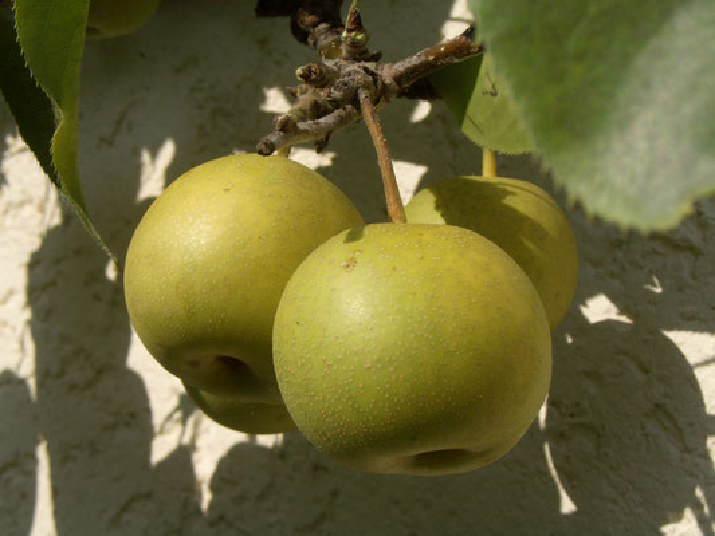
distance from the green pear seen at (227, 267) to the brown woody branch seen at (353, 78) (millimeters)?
Approximately 70 millimetres
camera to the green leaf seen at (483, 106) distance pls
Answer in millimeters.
Approximately 316 millimetres
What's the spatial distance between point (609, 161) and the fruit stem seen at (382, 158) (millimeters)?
Approximately 97 millimetres
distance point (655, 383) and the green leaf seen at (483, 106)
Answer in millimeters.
Approximately 96 millimetres
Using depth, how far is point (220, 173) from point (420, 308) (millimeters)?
Approximately 71 millimetres
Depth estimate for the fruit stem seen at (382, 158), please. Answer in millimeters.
Approximately 275 millimetres
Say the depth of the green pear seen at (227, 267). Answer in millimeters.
Approximately 258 millimetres
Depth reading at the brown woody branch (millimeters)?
Approximately 295 millimetres
